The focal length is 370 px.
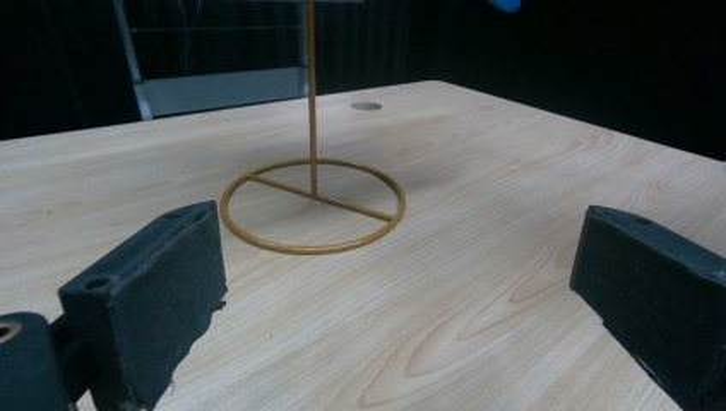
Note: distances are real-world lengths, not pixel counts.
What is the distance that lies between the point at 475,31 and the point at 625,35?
0.526 meters

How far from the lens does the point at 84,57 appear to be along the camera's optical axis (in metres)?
1.382

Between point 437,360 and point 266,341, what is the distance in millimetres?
92

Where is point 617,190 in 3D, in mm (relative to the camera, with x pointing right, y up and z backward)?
(258, 15, -374)

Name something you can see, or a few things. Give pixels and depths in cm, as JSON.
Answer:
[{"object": "thin pole", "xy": [312, 95], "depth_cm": 28.5}]

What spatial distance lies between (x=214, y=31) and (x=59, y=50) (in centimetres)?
67.9

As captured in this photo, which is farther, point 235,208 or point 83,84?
point 83,84

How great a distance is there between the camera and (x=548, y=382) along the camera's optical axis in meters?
0.186

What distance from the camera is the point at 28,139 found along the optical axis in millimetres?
425

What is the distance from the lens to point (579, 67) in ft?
3.823

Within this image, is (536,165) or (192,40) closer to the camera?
(536,165)

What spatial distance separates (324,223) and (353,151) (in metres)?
0.154

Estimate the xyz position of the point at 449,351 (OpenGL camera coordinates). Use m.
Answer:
(0.046, -0.079, -0.200)

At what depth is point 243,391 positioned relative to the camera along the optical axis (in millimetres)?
176

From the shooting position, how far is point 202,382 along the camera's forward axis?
0.179 metres

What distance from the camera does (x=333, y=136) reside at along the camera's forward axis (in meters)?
0.473

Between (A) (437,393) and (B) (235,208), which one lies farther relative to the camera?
(B) (235,208)

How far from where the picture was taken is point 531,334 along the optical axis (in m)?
0.212
